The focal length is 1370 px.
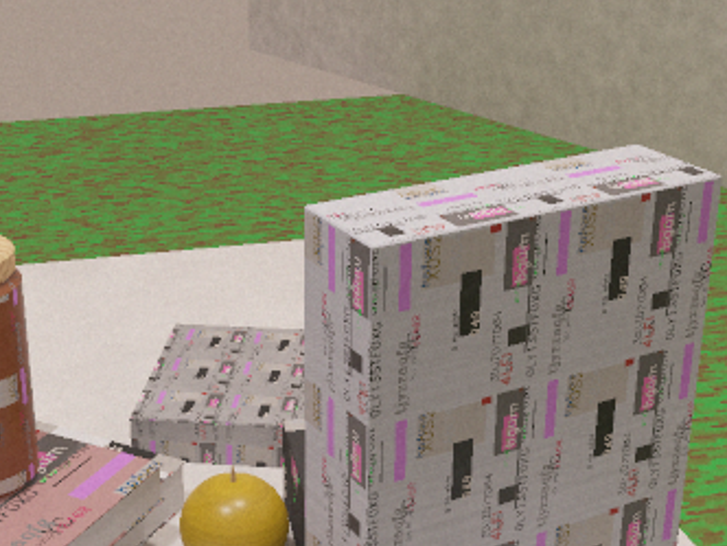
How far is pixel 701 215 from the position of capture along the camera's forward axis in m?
0.63

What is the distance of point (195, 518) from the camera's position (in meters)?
0.80

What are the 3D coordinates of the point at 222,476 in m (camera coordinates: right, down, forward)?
(-0.085, 0.123, 0.818)

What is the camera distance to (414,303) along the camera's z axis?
0.56 meters

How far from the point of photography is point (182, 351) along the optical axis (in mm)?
1042

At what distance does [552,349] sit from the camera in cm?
60.9

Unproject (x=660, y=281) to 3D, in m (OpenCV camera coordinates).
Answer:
(0.134, 0.004, 0.629)

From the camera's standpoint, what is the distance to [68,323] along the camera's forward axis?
3.834 feet

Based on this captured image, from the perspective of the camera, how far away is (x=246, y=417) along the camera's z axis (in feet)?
3.10

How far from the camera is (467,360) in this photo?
58.5cm

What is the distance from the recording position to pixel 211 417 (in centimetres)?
94.4
